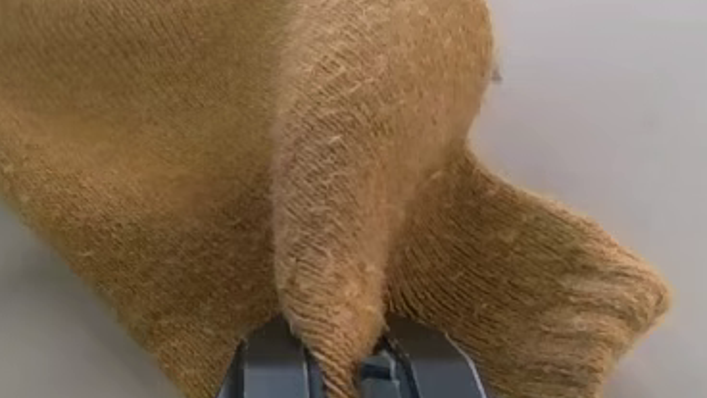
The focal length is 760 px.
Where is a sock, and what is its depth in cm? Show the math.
Location: (216, 70)
Endpoints: (133, 335), (483, 88)
Apparent size = √((483 - 133)² + (335 - 88)²) = 428 px
Physical size ≈ 5.7 cm
Depth = focal length · physical size / apparent size = 760 · 5.7 / 428 = 10.1 cm
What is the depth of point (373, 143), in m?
0.09
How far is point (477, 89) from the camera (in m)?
0.10
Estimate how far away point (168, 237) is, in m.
0.10
